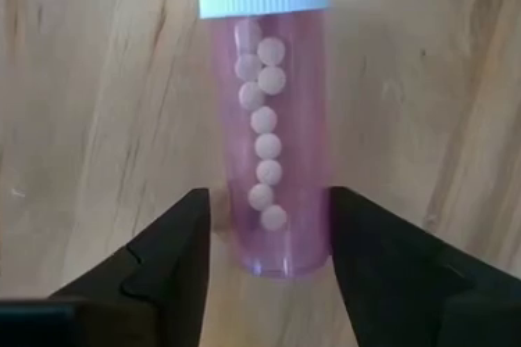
viewer distance to the pink bottle at [275, 142] = 3.8 inches
TCP line-up move for the pink bottle at [275, 142] = left by 0.1 inches and up by 0.7 inches
